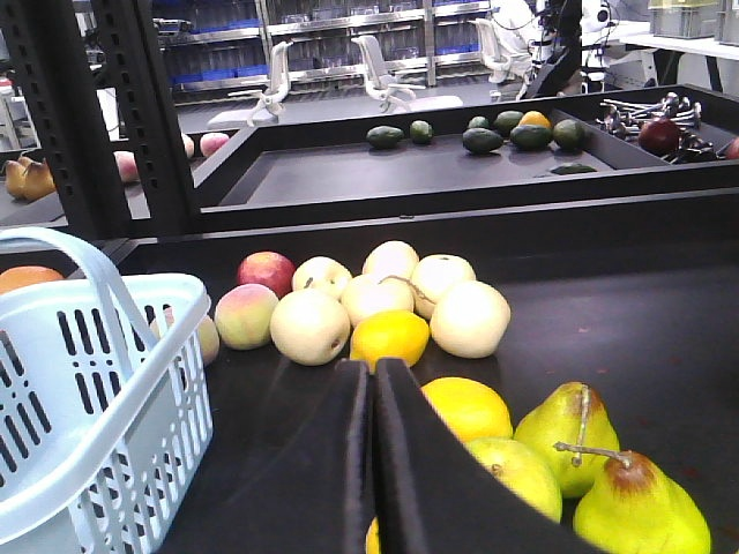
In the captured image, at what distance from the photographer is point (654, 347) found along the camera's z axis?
0.597 m

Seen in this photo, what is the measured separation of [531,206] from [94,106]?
2.183ft

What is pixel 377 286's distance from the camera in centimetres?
64.7

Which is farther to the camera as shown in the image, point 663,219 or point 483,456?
point 663,219

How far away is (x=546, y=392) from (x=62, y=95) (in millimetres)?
763

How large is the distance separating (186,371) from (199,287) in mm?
68

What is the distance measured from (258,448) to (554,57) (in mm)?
2409

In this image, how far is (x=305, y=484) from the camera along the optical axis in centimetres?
7.2

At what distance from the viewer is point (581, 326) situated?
64.9 centimetres

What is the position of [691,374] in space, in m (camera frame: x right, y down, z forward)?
(0.311, 0.110, 0.552)

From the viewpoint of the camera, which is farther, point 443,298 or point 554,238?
point 554,238

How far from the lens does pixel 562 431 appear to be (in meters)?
0.405

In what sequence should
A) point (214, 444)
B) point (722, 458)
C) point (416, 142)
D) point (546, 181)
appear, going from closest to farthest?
point (722, 458), point (214, 444), point (546, 181), point (416, 142)

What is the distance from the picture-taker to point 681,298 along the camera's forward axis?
0.683 metres

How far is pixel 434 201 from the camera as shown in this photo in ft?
3.002

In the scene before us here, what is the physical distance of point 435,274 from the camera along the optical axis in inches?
26.20

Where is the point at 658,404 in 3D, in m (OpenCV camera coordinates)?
(0.262, 0.130, 0.517)

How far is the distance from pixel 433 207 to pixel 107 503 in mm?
673

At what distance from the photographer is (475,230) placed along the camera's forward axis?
819 mm

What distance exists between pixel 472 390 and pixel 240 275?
38.0cm

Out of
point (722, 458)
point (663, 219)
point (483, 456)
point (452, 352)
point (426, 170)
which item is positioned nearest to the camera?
point (483, 456)

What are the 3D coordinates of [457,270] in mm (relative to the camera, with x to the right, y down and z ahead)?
(106, 12, 663)
